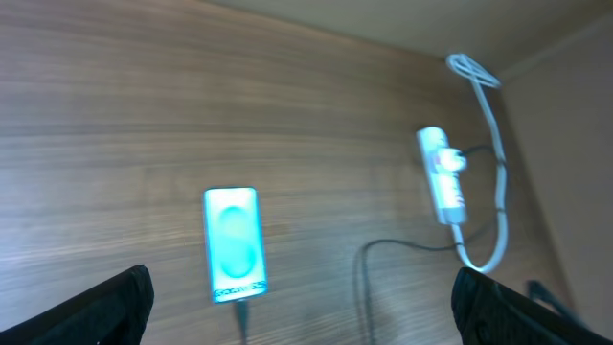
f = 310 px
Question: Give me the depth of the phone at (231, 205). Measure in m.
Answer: 0.421 metres

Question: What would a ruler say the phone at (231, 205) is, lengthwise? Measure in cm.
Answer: 14.4 centimetres

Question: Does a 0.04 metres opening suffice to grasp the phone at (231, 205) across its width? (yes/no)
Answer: no

